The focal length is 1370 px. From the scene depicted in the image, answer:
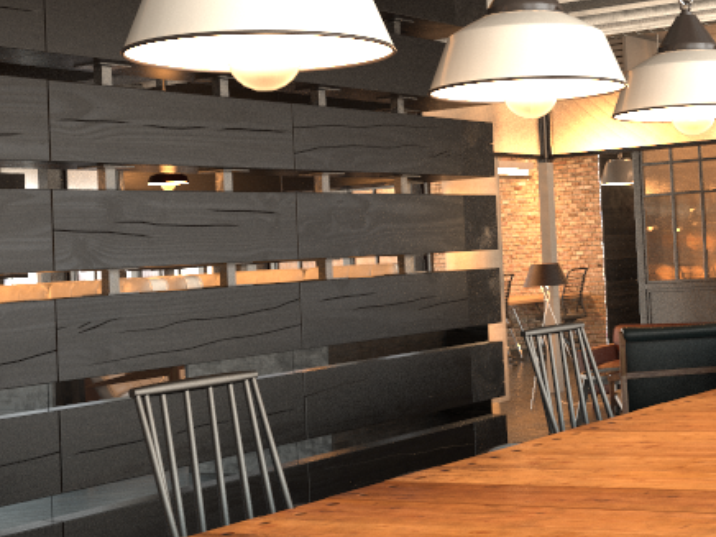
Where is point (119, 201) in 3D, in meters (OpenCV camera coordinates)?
(-0.84, -0.26, 5.42)

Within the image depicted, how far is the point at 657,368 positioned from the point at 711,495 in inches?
224

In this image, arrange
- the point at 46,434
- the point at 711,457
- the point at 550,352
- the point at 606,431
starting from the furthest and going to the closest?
the point at 46,434, the point at 550,352, the point at 606,431, the point at 711,457

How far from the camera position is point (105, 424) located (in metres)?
5.35

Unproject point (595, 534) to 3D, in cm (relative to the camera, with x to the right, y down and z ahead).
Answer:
(39, 44, 227)

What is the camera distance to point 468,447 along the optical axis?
7.02 metres

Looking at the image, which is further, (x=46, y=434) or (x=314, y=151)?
(x=314, y=151)

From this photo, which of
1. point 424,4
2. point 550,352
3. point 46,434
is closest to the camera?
point 550,352

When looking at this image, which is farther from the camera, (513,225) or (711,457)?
(513,225)

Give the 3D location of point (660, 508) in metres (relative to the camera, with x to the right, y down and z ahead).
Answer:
(0.54, 0.44, 2.44)

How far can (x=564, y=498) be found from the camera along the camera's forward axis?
2633mm

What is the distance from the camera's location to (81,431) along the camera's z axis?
527 centimetres

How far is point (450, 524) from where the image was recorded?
8.19 ft

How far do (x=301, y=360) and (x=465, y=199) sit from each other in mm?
1379

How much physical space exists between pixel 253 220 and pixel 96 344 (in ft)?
2.98

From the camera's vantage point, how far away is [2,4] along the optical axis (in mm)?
5068

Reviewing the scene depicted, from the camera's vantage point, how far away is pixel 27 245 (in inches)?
202

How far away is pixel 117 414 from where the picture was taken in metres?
5.39

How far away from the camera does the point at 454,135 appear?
23.0 ft

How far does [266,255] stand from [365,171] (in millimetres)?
743

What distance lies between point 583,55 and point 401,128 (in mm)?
4372

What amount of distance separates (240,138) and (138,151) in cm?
53

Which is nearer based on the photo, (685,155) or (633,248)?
(685,155)
